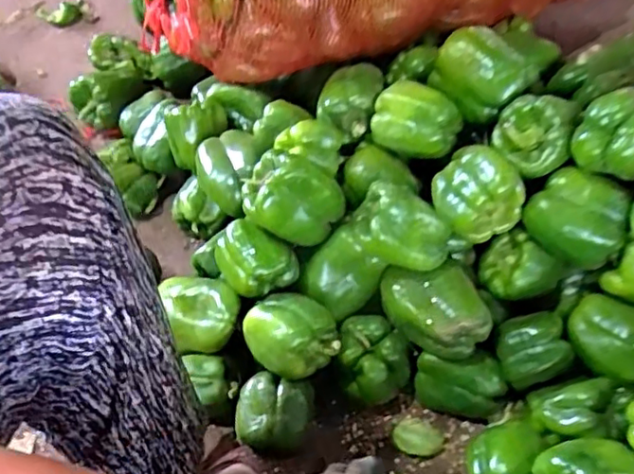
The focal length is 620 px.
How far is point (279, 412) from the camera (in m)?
0.62
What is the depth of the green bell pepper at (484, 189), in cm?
64.8
